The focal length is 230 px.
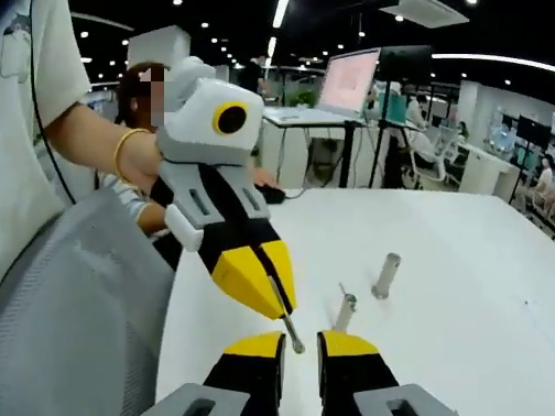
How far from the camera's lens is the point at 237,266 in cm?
12.2

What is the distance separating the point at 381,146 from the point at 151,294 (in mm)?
2155

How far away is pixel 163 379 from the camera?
0.167 m

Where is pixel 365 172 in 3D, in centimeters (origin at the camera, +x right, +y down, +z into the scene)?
(80.1, -34.3, 204.0)

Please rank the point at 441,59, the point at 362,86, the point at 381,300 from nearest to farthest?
the point at 381,300 → the point at 362,86 → the point at 441,59

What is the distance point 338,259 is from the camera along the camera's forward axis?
34.8 centimetres

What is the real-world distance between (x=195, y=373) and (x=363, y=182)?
7.027 ft

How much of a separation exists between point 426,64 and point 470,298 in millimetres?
1803

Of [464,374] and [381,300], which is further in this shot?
[381,300]

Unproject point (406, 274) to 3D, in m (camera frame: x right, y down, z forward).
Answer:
(0.201, 0.101, 0.314)

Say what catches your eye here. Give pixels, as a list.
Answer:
- held cotter pin [290, 326]

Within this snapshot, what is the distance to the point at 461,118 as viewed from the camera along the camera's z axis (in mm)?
4159

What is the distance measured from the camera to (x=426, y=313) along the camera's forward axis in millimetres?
243

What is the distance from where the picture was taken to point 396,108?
1572 mm

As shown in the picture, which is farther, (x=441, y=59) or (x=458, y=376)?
(x=441, y=59)

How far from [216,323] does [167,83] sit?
246 mm

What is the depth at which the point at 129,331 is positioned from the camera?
208 millimetres

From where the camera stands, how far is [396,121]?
1609mm
